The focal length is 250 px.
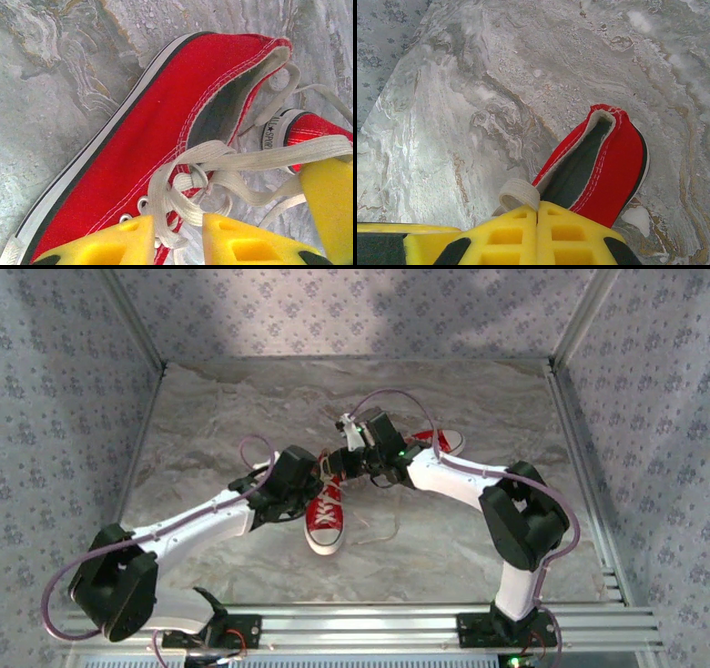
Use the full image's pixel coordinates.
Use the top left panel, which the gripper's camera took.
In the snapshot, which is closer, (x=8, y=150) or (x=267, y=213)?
(x=8, y=150)

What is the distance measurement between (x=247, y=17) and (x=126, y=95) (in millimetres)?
135

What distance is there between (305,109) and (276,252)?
0.27 metres

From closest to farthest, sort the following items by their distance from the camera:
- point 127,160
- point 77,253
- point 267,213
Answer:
point 77,253 → point 127,160 → point 267,213

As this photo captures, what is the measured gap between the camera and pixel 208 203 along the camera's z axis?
0.750 feet

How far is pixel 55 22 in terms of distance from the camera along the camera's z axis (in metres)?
0.14

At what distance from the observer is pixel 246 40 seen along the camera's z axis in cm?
14.7

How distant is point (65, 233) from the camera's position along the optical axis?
0.12m

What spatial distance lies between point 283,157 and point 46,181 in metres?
0.13

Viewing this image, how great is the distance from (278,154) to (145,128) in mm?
69

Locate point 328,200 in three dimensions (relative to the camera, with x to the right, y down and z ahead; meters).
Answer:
(0.060, 0.027, 0.100)

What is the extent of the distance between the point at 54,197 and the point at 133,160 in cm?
5.0

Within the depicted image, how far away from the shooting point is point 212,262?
0.218 feet

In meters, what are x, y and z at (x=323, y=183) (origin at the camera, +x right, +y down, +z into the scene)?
(0.061, 0.021, 0.105)

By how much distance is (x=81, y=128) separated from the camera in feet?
0.51

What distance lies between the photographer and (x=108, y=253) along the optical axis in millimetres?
72

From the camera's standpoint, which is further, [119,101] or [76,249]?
[119,101]

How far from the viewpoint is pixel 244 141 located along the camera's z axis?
0.24 meters

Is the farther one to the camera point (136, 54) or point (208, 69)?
point (136, 54)

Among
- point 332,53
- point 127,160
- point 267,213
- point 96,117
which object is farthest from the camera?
point 332,53

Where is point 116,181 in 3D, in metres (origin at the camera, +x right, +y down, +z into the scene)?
(-0.031, 0.025, 0.128)

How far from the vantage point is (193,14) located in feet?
0.63

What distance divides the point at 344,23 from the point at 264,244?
1.188ft
